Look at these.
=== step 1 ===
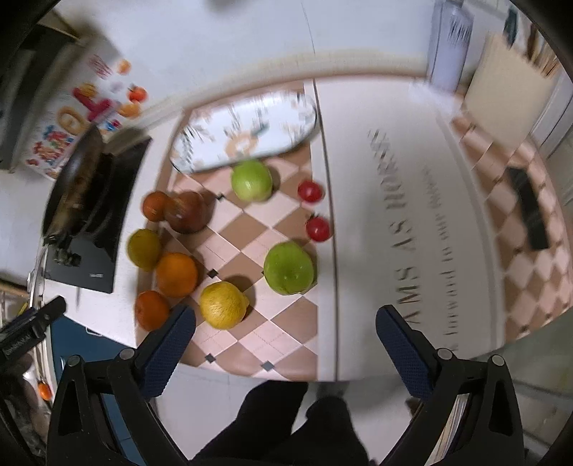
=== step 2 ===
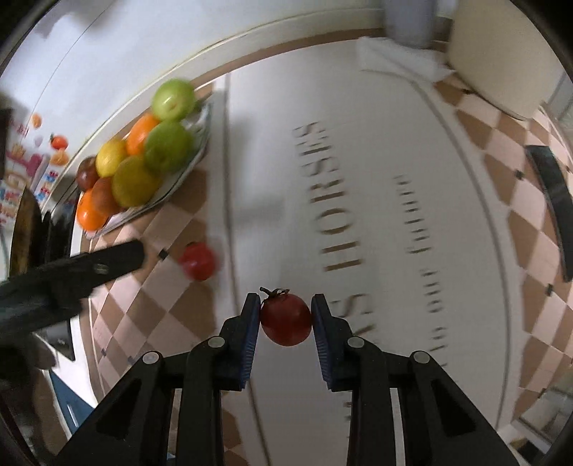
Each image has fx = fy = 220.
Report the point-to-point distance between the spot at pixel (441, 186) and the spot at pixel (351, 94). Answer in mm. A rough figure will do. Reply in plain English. Roughly 132 mm.
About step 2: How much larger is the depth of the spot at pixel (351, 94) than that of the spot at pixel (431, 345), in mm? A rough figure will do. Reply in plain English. The gap is 64 mm.
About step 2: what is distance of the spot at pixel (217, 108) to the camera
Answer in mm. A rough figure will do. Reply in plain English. Depth: 237 mm.
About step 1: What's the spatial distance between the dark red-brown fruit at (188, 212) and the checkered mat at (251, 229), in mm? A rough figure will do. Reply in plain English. About 94 mm, straight-line.
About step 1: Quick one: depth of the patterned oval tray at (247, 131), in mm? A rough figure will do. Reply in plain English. The patterned oval tray at (247, 131) sits about 350 mm away.
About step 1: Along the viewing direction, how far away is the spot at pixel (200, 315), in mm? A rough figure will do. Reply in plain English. Around 279 mm.
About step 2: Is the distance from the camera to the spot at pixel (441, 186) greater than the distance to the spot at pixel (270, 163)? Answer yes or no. No
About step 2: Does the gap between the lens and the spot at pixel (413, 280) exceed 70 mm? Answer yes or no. Yes
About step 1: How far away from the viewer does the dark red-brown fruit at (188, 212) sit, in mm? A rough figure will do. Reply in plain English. Roughly 288 mm from the viewpoint.
